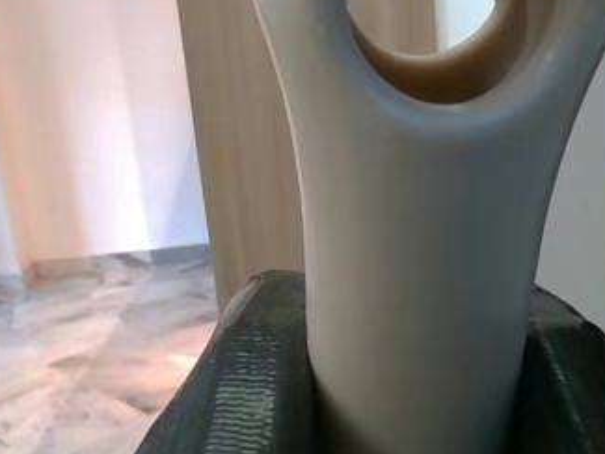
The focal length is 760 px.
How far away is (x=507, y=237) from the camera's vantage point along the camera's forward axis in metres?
0.06

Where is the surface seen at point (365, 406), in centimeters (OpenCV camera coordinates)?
(0.6, 1.6, 6.6)

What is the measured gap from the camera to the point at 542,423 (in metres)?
0.07

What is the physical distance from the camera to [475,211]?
0.06 metres

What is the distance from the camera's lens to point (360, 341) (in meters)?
0.07

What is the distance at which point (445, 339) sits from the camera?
64mm

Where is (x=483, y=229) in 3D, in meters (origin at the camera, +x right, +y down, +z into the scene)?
(0.015, 0.000, 0.061)

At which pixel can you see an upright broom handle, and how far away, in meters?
(432, 270), 0.062 meters

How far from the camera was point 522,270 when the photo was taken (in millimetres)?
66

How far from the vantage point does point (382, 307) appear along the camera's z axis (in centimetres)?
6.3

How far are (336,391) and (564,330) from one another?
0.03m

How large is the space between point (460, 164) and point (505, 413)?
0.03 metres

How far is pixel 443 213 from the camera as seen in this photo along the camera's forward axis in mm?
60

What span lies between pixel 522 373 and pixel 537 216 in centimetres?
1.6
